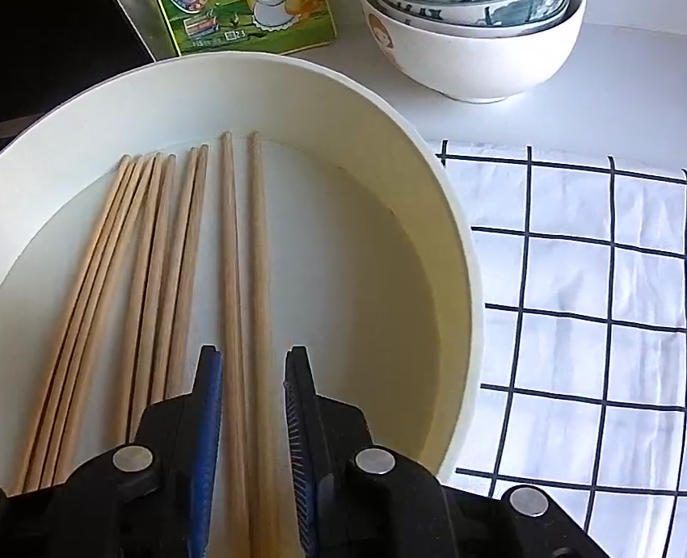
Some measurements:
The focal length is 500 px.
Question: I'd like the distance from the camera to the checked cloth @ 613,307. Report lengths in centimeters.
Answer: 22.0 centimeters from the camera.

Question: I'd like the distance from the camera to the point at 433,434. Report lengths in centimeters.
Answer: 17.6 centimeters from the camera.

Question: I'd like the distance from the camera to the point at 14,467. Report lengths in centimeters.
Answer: 20.3 centimeters from the camera.

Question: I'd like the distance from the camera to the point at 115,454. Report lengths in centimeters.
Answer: 7.5 centimeters from the camera.

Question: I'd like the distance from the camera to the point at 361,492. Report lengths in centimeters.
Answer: 7.7 centimeters from the camera.

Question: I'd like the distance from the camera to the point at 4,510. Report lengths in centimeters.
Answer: 5.8 centimeters from the camera.

